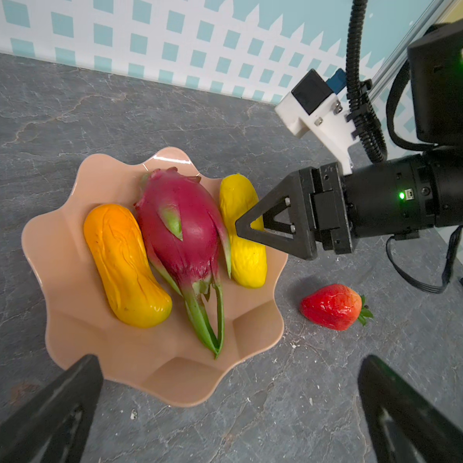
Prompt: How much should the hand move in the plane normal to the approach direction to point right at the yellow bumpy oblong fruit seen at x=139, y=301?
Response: 0.076 m to the left, then 0.074 m down

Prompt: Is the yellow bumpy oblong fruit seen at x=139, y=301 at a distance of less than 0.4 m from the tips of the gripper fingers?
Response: yes

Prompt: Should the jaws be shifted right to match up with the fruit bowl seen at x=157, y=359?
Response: no

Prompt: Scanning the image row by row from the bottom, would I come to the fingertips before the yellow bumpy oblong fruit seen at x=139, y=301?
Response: yes

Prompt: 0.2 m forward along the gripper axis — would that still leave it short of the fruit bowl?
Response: no

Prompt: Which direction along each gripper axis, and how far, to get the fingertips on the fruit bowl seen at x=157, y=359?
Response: 0.059 m to the left, then 0.113 m down, then 0.092 m forward

